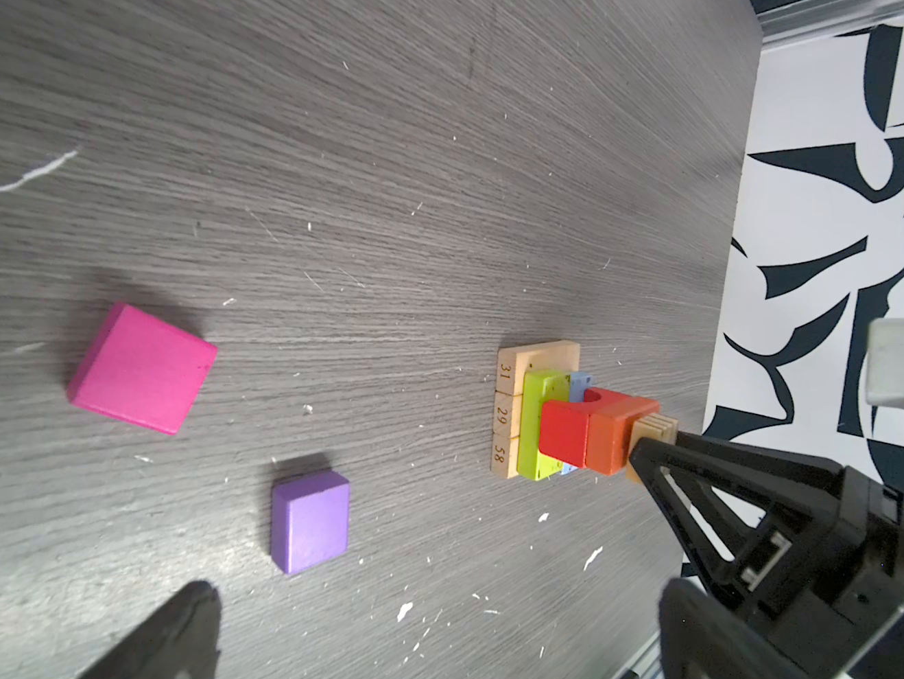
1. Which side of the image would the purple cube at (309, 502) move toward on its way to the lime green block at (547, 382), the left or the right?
right
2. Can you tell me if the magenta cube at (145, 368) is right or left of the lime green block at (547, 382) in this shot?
left
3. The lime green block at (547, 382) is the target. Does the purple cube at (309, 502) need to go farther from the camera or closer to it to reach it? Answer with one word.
farther
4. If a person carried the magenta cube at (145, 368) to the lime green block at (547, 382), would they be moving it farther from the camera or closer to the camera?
farther
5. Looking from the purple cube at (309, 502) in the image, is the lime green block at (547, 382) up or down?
up
